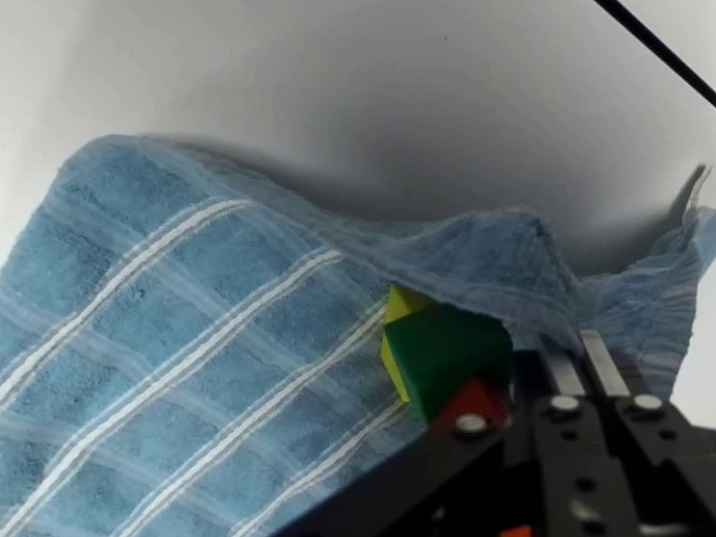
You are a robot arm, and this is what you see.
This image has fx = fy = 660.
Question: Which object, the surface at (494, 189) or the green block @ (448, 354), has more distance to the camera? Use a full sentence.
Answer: Comparing the surface at (494, 189) with the green block @ (448, 354), the object at greater depth is the surface at (494, 189).

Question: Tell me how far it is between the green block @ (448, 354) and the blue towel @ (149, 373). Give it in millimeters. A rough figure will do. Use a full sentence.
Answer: A string stretched from the green block @ (448, 354) to the blue towel @ (149, 373) would measure 154 mm.

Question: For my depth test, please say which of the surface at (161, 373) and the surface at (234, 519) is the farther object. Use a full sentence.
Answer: Between the surface at (161, 373) and the surface at (234, 519), the one lying at greater depth is the surface at (234, 519).

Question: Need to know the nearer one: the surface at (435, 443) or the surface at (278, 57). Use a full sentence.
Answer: In the comparison between the surface at (435, 443) and the surface at (278, 57), the closer to the camera is the surface at (435, 443).

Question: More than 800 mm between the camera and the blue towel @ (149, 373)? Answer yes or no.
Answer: no

